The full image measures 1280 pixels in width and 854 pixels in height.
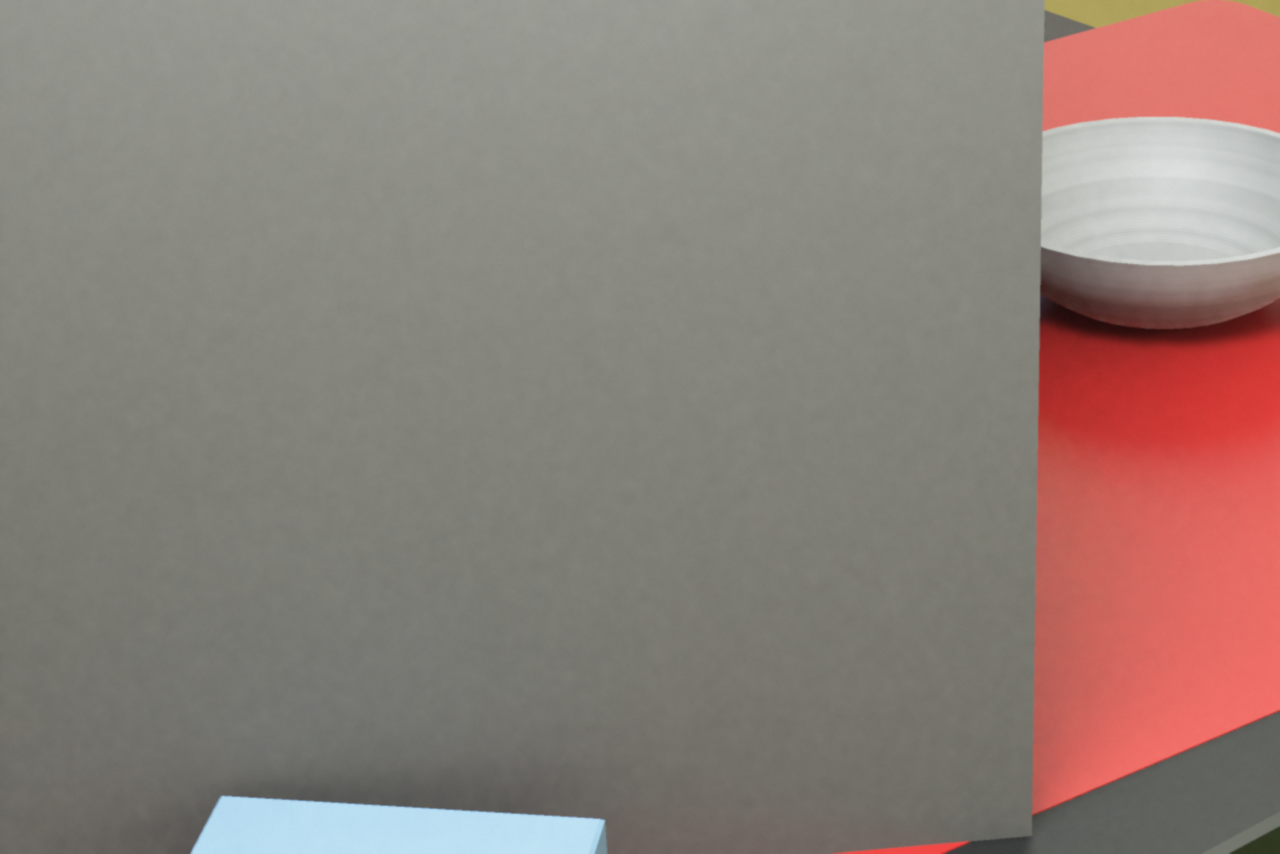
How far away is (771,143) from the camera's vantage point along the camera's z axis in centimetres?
55.6

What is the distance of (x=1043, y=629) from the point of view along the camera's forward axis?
71.8 centimetres

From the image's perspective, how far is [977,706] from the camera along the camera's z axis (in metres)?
0.622

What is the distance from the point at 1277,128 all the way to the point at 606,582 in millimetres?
498

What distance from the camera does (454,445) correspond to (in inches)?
22.91

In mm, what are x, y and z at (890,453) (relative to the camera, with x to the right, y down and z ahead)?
(53, 6, 591)

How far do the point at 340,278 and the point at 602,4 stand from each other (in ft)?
0.256

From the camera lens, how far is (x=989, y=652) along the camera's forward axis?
2.020 feet

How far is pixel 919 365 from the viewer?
58.2 cm

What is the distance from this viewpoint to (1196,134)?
925mm

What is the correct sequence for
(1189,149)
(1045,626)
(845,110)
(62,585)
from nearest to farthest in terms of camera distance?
(845,110) < (62,585) < (1045,626) < (1189,149)

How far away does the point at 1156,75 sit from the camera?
1.067m

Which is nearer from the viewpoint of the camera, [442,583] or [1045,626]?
[442,583]

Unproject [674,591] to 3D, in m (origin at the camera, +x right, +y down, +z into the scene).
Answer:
(0.007, 0.036, 0.602)

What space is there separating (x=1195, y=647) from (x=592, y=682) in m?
0.179

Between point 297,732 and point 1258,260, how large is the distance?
35.7 cm

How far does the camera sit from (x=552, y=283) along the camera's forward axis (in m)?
0.567

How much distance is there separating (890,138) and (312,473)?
0.139 m

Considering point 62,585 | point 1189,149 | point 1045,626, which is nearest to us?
point 62,585

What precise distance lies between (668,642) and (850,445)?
6.1 cm

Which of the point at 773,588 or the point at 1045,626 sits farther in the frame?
the point at 1045,626

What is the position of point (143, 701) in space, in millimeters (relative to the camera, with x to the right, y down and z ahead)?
(-108, 60, 605)

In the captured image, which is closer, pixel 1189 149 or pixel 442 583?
pixel 442 583
